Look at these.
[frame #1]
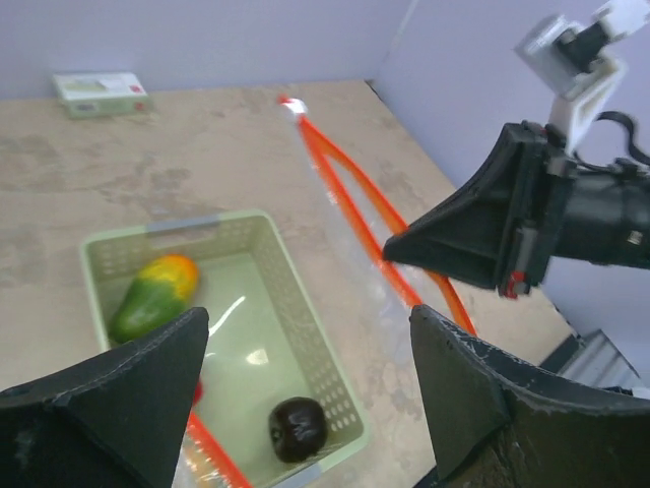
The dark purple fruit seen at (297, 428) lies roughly 29.2 cm from the fingertips.
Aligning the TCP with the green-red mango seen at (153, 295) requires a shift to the left.
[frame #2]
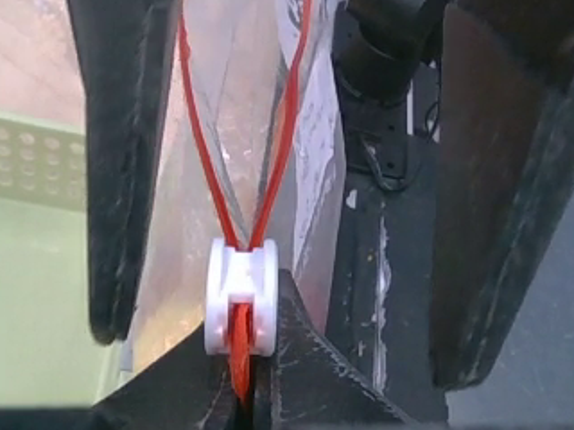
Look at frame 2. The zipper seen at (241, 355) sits 5.1 cm from the gripper's fingertips.
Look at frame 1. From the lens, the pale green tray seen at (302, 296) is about 45.4 cm away.
